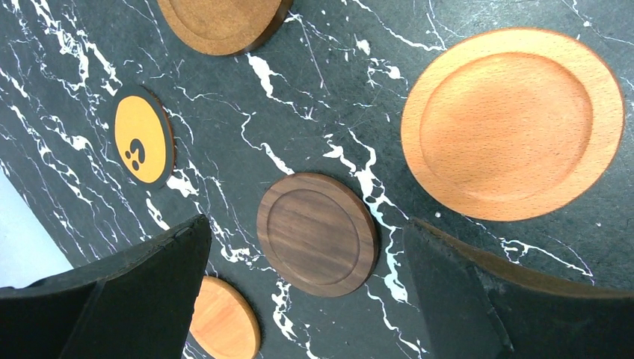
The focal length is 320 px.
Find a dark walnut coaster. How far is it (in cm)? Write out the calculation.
Pixel: (315, 224)
Edge pixels: (270, 187), (364, 281)
Size in the image = sqrt((364 - 270)**2 + (281 - 187)**2) = 133 px
Real size ~ 8.7 cm
Depth = focal length * real size / size in the image = 320 * 8.7 / 133 = 20.9 cm
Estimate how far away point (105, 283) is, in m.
0.073
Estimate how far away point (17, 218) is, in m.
0.438
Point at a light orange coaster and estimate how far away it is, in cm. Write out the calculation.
Pixel: (511, 125)
Edge pixels: (512, 28), (512, 220)
Size in the image = 220 - 28 = 192 px
Real size ~ 8.7 cm
Depth = focal length * real size / size in the image = 320 * 8.7 / 192 = 14.5 cm
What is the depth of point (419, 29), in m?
0.160
